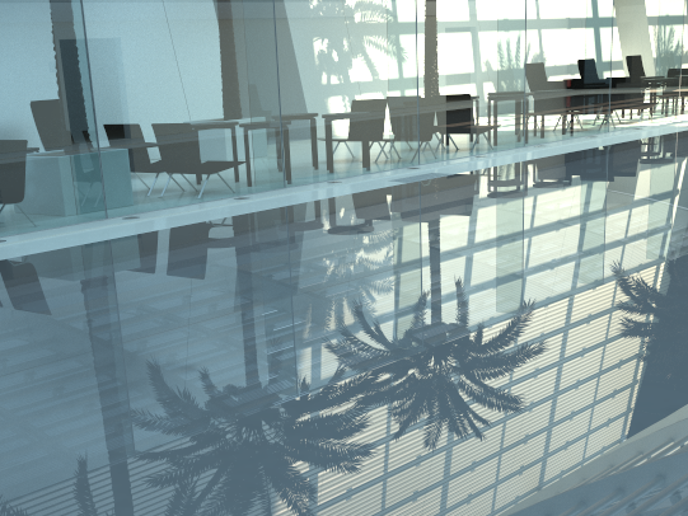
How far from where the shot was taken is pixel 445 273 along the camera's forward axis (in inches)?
327

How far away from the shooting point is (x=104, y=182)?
1220 centimetres

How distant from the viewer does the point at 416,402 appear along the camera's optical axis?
5153mm

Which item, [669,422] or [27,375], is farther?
[27,375]

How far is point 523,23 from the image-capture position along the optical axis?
18.3 meters

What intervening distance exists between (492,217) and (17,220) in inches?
187

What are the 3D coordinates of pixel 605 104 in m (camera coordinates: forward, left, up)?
(20.60, -4.60, 2.61)

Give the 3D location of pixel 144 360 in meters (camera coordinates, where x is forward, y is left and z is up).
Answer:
(6.19, 1.12, -0.57)

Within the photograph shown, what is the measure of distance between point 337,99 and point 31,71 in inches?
185

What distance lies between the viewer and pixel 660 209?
11096 millimetres

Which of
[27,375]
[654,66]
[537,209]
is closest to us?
[27,375]

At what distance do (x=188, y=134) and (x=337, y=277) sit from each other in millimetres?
5235

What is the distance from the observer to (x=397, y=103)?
52.5 feet

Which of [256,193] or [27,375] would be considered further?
[256,193]

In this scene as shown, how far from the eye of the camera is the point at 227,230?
1121 centimetres

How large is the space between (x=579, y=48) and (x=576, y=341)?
1433 cm

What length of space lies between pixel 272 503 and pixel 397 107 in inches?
489

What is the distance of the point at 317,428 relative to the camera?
15.8 feet

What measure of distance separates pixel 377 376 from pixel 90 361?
1.70 metres

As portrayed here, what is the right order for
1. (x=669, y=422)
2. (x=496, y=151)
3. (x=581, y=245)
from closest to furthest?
(x=669, y=422)
(x=581, y=245)
(x=496, y=151)

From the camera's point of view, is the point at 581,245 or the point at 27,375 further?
the point at 581,245

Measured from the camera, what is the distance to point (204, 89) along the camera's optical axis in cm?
1324

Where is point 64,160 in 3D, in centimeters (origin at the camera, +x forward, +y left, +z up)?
(1179, 289, 98)
